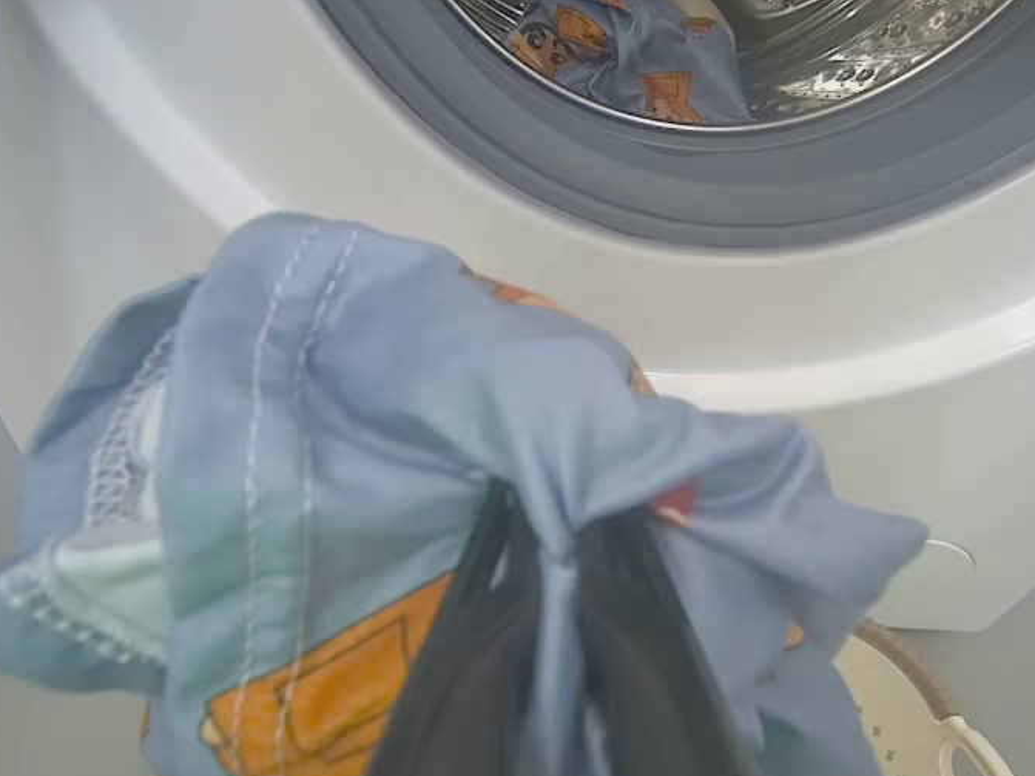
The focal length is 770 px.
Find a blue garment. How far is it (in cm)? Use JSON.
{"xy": [613, 40], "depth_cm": 42.4}
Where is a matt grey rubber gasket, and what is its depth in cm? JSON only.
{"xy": [818, 179], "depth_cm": 29.5}
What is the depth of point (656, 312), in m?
0.333
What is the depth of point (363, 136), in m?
0.282
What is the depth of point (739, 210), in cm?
30.2
